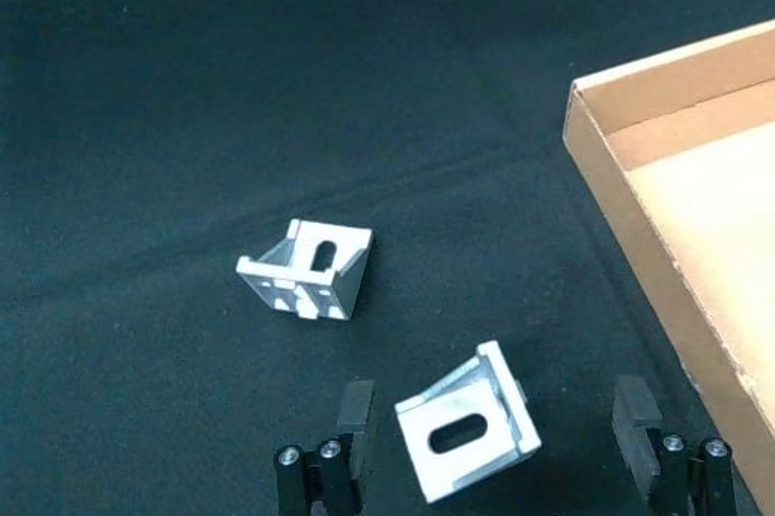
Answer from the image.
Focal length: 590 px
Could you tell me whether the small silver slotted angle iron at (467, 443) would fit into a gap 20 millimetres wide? No.
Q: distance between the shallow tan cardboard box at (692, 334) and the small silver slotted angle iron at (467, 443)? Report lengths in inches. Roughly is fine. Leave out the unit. 4
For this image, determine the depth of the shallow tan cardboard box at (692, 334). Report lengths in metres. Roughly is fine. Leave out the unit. 0.21
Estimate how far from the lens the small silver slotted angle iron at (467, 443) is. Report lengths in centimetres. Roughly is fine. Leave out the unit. 21
